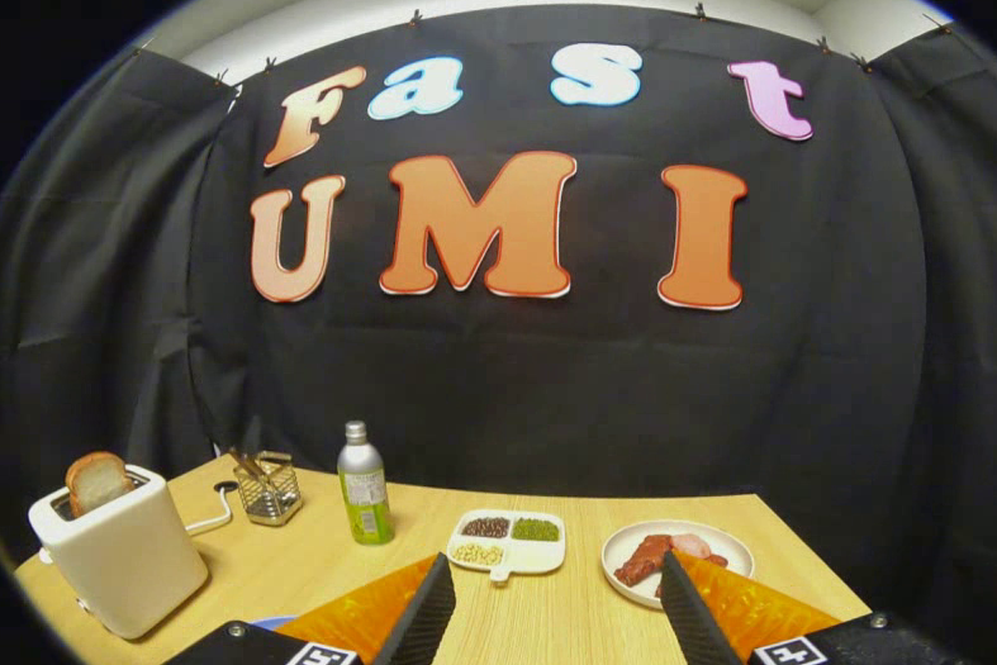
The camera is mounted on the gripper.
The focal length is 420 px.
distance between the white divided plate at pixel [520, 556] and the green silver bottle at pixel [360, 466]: 24 centimeters
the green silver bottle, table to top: 18 centimeters
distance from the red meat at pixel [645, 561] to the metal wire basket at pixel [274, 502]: 52 centimeters
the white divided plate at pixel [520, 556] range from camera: 48 centimeters
